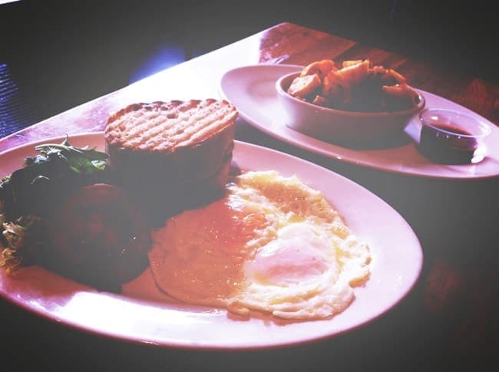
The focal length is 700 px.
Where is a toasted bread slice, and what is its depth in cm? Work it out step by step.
Position in the image: (170, 149)
Edges: (109, 160), (233, 136)
Size in pixels = √((233 − 109)² + (160 − 136)²) = 126 px
Physical size ≈ 9.3 cm
Depth = focal length × physical size ÷ size in pixels = 700 × 9.3 ÷ 126 = 51.7 cm
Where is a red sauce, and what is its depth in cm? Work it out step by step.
Position in the image: (447, 144)
Edges: (421, 138), (475, 149)
Size in pixels = √((475 − 421)² + (149 − 138)²) = 55 px
Physical size ≈ 4.7 cm
Depth = focal length × physical size ÷ size in pixels = 700 × 4.7 ÷ 55 = 59.8 cm
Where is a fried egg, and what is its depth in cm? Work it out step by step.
Position in the image: (262, 251)
Edges: (152, 248), (370, 257)
Size in pixels = √((370 − 152)² + (257 − 248)²) = 218 px
Physical size ≈ 14.7 cm
Depth = focal length × physical size ÷ size in pixels = 700 × 14.7 ÷ 218 = 47.2 cm
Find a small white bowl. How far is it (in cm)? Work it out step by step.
Position in the image: (340, 118)
Edges: (283, 107), (401, 129)
Size in pixels = √((401 − 283)² + (129 − 107)²) = 120 px
Physical size ≈ 10.4 cm
Depth = focal length × physical size ÷ size in pixels = 700 × 10.4 ÷ 120 = 60.7 cm
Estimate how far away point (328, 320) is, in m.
0.42
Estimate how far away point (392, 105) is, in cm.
61.8
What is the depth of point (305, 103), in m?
0.61
